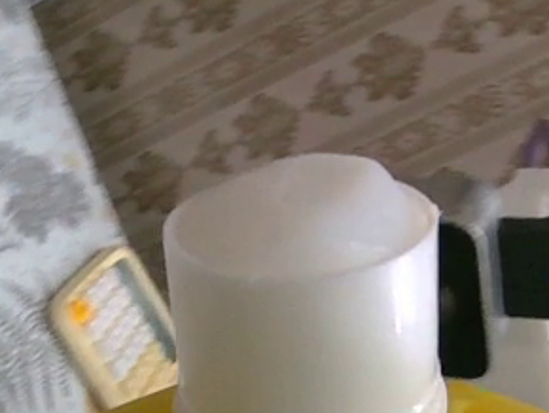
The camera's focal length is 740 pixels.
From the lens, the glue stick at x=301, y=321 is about 5.5 cm away.
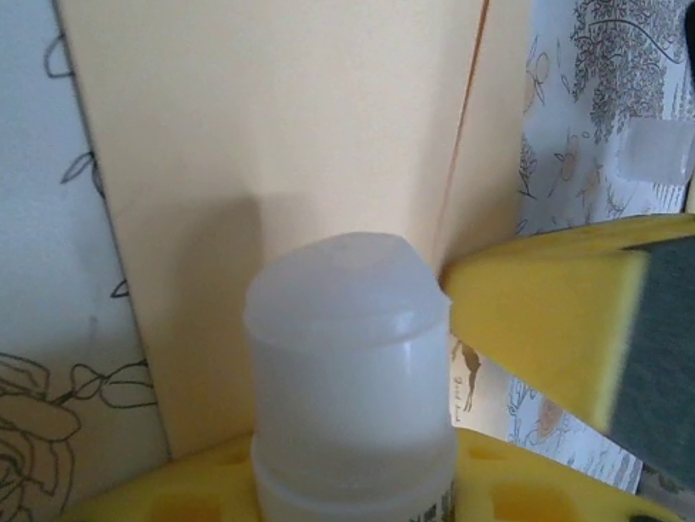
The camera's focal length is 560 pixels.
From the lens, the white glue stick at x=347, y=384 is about 5.3 cm away.
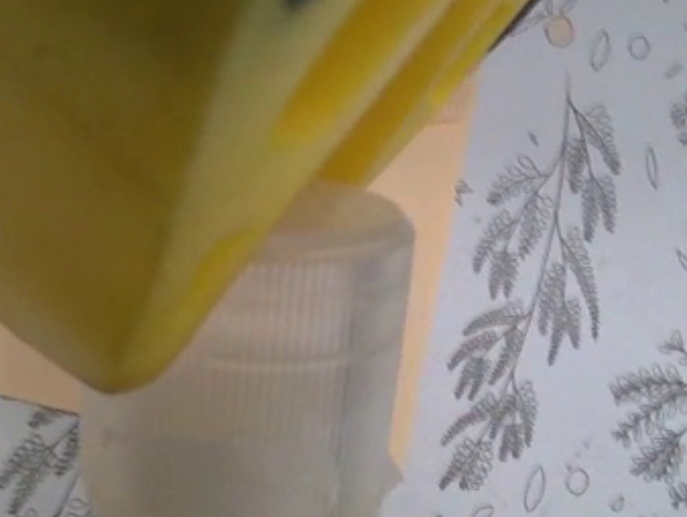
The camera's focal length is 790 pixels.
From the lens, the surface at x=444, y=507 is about 19.3 cm away.
